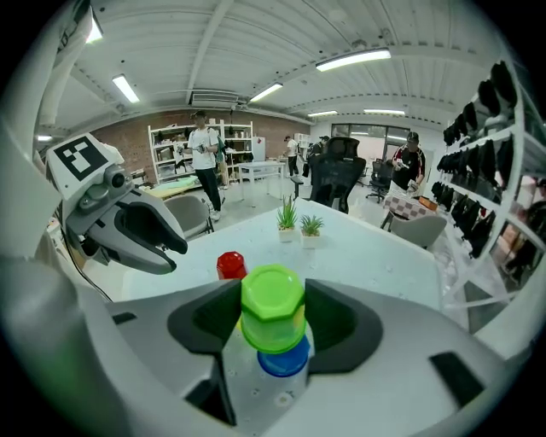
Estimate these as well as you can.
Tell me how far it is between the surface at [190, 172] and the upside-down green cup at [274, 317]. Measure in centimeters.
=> Best guess: 420.6 centimeters.
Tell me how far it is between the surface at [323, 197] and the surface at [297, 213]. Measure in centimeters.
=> Best guess: 72.5 centimeters.
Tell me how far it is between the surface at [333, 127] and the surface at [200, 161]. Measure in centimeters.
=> Best guess: 552.3 centimeters.
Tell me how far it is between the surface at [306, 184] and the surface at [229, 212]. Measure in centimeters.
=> Best guess: 265.4 centimeters.
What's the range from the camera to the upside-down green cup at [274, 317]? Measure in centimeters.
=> Somewhere near 8.1 centimeters.
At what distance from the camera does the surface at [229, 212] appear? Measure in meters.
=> 2.333 meters from the camera.
